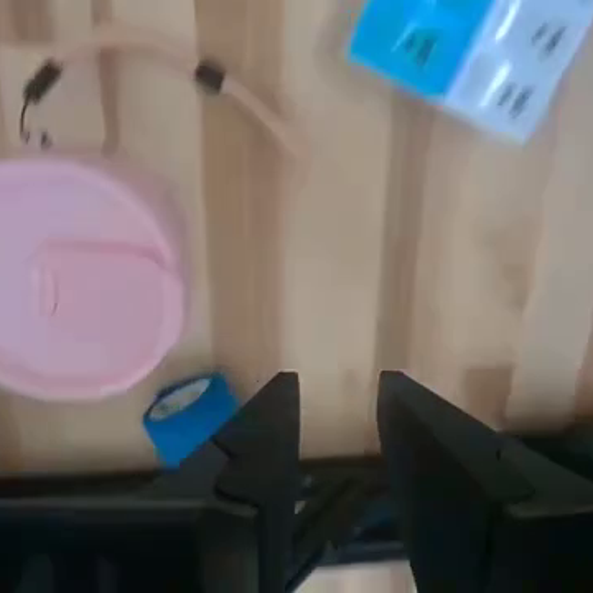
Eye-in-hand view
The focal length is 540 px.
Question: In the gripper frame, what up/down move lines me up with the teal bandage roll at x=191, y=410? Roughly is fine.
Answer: 10 cm down.

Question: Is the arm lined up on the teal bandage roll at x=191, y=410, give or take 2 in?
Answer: No.

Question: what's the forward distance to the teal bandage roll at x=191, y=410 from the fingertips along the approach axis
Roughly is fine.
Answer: 15 cm.

